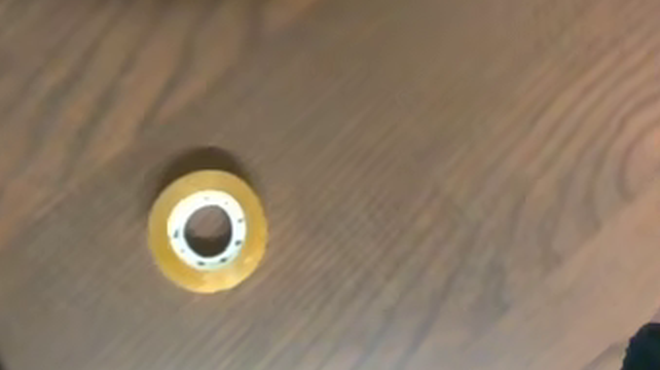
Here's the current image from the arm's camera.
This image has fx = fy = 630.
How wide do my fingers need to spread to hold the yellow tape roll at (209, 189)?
5.4 centimetres

